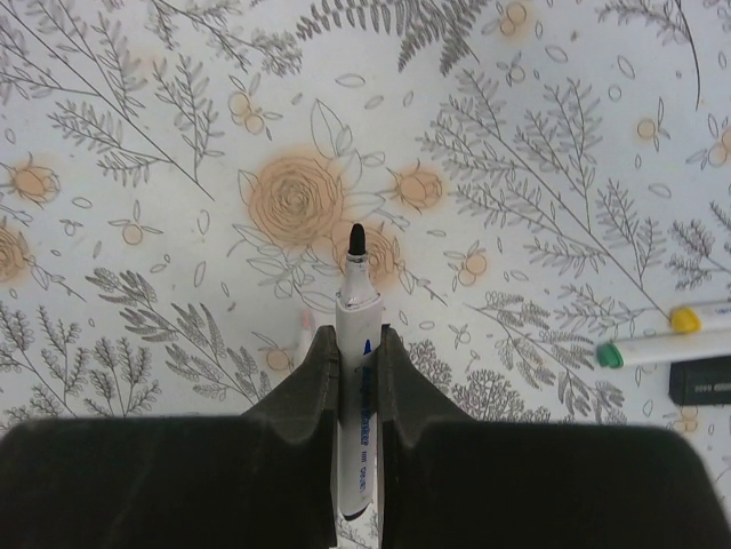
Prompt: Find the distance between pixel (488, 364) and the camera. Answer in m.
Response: 0.224 meters

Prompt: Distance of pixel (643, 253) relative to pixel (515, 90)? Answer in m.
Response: 0.099 meters

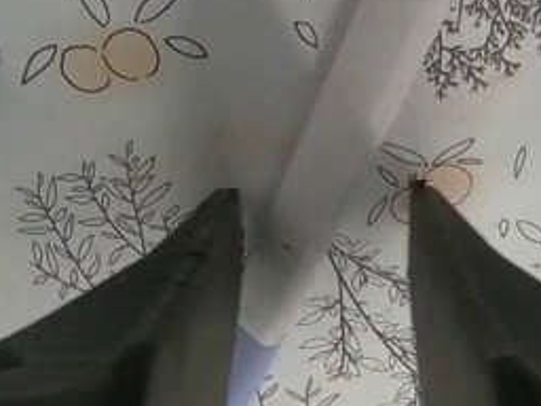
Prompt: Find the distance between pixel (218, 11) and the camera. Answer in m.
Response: 0.129 meters

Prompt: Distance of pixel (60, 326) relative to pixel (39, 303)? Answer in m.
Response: 0.085 meters

